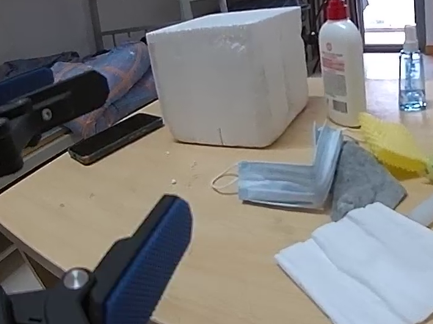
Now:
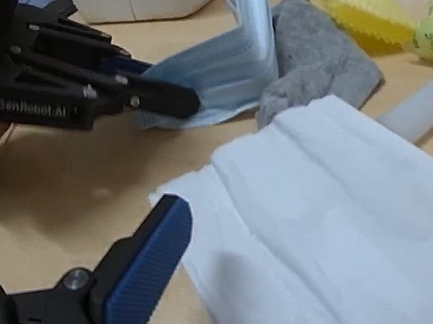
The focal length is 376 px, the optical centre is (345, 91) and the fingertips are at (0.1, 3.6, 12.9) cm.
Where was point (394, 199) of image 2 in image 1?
[413, 253]
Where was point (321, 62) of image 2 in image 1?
[368, 184]
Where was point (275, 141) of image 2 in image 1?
[348, 225]
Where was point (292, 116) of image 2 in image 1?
[356, 213]
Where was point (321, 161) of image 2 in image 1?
[373, 234]
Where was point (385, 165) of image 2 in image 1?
[408, 236]
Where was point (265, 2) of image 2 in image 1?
[336, 147]
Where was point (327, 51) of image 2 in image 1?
[372, 177]
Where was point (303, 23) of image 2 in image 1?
[356, 159]
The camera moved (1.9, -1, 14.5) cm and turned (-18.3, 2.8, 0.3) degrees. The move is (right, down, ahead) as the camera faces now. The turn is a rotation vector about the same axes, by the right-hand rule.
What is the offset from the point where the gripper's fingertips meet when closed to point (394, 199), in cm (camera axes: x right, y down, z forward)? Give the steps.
Match in image 1: (413, 253)
Lens distortion: too large to triangulate
Depth by eye: about 14.4 cm
Right of the camera: about 1.9 cm
Down from the camera: about 4.3 cm
From the fingertips = (right, down, depth) - fingertips = (1.9, 4.3, 14.4) - (0.1, 3.6, 12.9) = (1.8, 0.7, 1.5) cm
Is that point where the fingertips would close? maybe
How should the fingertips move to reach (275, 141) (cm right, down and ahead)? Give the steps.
Match in image 1: (348, 225)
Lens distortion: small
Corrected for the turn = (348, 225) rotated by (18.3, -2.8, -0.3) degrees = (330, 100)
Shift in x = 330 - 275 = 55 px
Pixels from centre = 330 - 345 = -15 px
Depth = (focal length * move right - pixels from centre * move ahead) / shift = (376 * 1.9 - (-15) * 14.5) / 55 = (714.4 - (-217.5)) / 55 = 931.9 / 55 = 16.9 cm
Right of the camera = (x - centre x) * depth / focal length = (275 - 345) * 16.9 / 376 = -3.1 cm
Down from the camera = (y - centre y) * depth / focal length = (141 - 91) * 16.9 / 376 = 2.2 cm
From the fingertips = (right, down, depth) - fingertips = (-3.1, 2.2, 16.9) - (0.1, 3.6, 12.9) = (-3.2, -1.4, 4.0) cm
Is that point where the fingertips would close? no
